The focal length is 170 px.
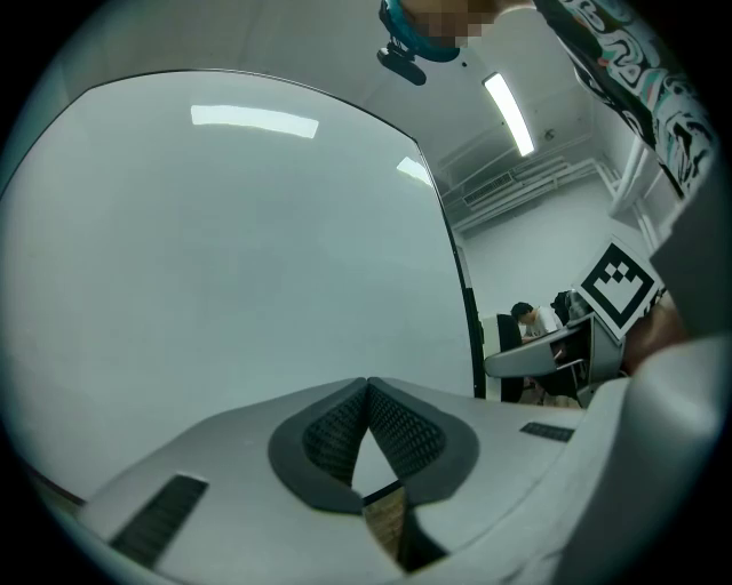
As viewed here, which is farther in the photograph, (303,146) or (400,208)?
(400,208)

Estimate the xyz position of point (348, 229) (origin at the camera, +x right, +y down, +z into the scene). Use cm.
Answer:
(-2.6, -9.1, 23.7)

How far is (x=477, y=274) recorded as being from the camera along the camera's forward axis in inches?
117.82

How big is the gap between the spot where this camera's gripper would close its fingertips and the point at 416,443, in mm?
55

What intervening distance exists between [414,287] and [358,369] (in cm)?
16.1

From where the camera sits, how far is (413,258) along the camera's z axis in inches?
11.78

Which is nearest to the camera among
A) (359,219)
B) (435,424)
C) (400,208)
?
(435,424)

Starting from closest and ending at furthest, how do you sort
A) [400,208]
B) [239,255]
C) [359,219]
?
1. [239,255]
2. [359,219]
3. [400,208]

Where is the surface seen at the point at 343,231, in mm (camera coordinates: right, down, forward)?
(-32, -86, 233)

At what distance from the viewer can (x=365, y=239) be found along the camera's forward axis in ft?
0.819

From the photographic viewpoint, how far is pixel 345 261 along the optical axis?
0.223m

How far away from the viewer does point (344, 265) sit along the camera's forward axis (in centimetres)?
22.1

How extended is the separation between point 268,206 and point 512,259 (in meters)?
3.610

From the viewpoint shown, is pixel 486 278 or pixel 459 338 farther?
pixel 486 278

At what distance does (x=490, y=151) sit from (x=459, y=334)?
3.310m

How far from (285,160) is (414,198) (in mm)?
277

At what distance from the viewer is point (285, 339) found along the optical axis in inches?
6.43

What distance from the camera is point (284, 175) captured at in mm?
201

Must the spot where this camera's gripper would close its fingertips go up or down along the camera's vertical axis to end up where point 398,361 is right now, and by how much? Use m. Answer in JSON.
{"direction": "down", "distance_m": 0.044}

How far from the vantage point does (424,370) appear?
0.253 meters

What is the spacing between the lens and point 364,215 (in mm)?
261

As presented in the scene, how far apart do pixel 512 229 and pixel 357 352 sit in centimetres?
376.4

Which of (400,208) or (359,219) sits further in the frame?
(400,208)

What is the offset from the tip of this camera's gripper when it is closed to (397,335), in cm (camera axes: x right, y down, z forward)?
(3.7, 0.8, 13.0)

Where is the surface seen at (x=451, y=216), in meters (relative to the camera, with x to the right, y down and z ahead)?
(1.742, -1.562, 3.165)

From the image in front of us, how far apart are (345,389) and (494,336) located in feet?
0.569

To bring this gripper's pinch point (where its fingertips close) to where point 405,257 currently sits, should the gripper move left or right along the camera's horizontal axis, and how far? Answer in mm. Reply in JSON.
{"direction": "right", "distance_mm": 59}
